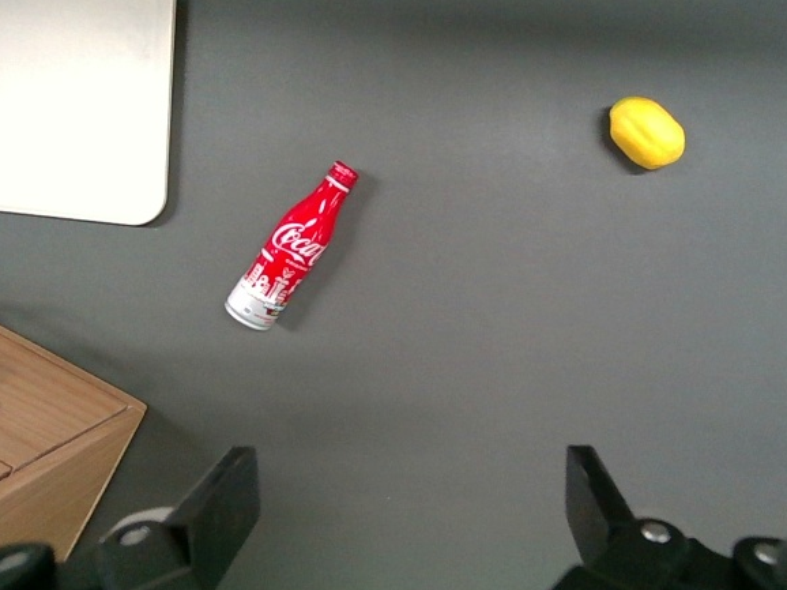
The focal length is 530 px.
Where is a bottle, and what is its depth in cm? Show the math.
Pixel: (298, 240)
Edges: (243, 322), (348, 167)
Size in pixels = √((348 − 243)² + (322 − 167)²) = 187 px
True size ≈ 18.9 cm
Depth = focal length × true size / size in pixels = 530 × 18.9 / 187 = 53.6 cm
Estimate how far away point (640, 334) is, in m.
0.571
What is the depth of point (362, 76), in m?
0.542
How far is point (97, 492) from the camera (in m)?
0.569
